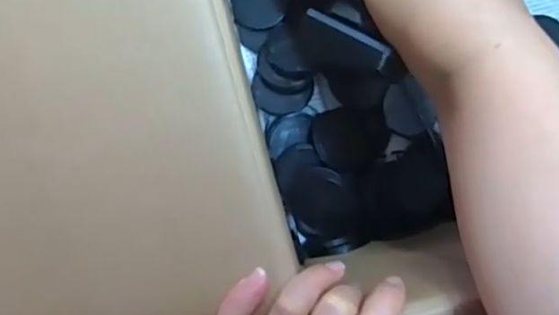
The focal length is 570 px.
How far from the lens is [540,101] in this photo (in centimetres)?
24.7

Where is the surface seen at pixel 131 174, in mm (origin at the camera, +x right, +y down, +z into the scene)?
(-77, 8, 300)

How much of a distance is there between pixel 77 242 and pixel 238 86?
11.9 cm

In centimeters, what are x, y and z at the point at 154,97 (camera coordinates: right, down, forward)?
(-6.4, -3.1, 29.4)

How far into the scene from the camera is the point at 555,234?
0.724 ft

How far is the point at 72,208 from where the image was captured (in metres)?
0.306

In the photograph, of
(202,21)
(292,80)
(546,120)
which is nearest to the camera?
(546,120)

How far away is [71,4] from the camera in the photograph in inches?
11.42

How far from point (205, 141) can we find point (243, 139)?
2.0 cm

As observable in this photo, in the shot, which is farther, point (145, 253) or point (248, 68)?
point (248, 68)

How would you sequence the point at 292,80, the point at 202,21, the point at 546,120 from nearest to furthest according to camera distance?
the point at 546,120 < the point at 202,21 < the point at 292,80

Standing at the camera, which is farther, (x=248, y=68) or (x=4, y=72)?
(x=248, y=68)

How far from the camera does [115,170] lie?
301 millimetres

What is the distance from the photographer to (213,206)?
0.293 m

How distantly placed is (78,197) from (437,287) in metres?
0.194

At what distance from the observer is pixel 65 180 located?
0.304 meters

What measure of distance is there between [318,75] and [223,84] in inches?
8.11

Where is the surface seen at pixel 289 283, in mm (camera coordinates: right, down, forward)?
(5, 61, 283)

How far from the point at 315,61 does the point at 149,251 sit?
242 millimetres

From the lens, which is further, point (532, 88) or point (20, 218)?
point (20, 218)

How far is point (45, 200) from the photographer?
0.306 m

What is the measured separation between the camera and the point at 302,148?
0.463 m

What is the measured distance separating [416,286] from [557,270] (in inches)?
4.00
